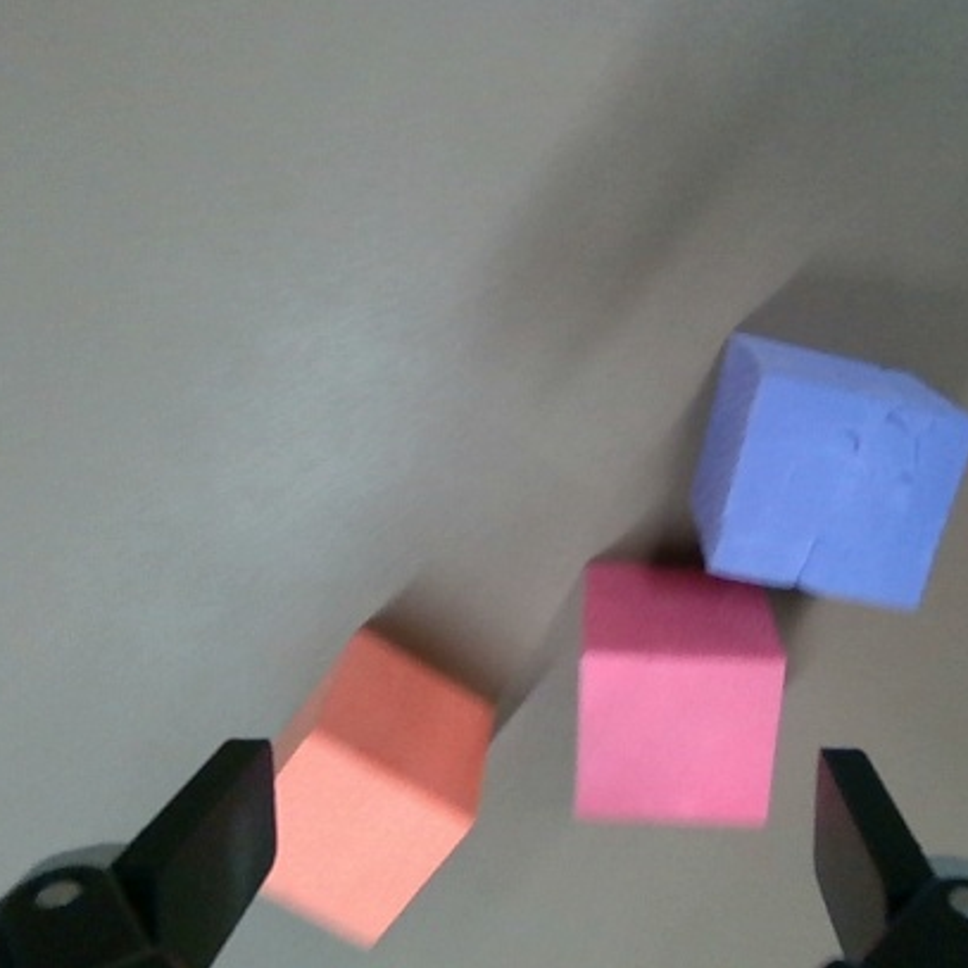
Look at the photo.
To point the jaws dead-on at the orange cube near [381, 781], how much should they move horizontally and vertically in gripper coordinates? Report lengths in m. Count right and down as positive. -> -0.058, 0.049
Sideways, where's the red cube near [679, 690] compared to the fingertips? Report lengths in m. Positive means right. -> 0.032
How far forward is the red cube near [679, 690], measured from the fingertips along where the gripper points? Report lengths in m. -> 0.109
